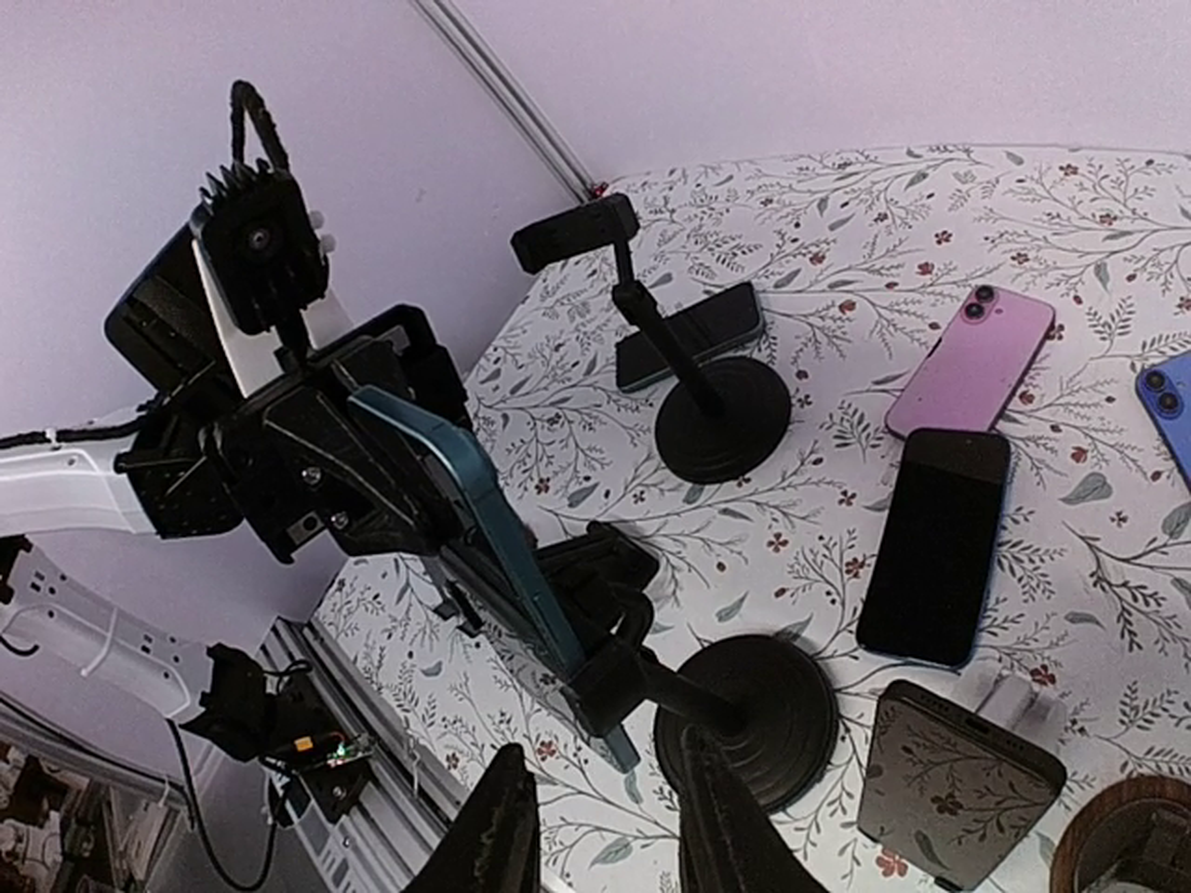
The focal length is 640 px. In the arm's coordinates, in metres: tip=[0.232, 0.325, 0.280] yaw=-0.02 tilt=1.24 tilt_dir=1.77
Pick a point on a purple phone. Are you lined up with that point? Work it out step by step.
Purple phone: pixel (974, 367)
Going straight down, the gripper lands at: (875, 828)
Gap right in the picture ≈ 0.136 m
Gap up in the picture ≈ 0.262 m
Picture right, in the arm's axes = (cos(yaw), sin(yaw)) = (cos(-0.02), sin(-0.02)) = (1.000, -0.020)
Picture up, in the arm's axes = (-sin(yaw), cos(yaw)) = (0.020, 1.000)
Move = gap right × picture right + gap up × picture up = 0.136 × (1.000, -0.020) + 0.262 × (0.020, 1.000) = (0.141, 0.259) m
Target = tip + move = (0.232, 0.325) + (0.141, 0.259) = (0.373, 0.584) m
Length of the move = √(0.141² + 0.259²) = 0.295 m
Lined up (within 0.02 m)? 0.295 ≥ 0.02, so no
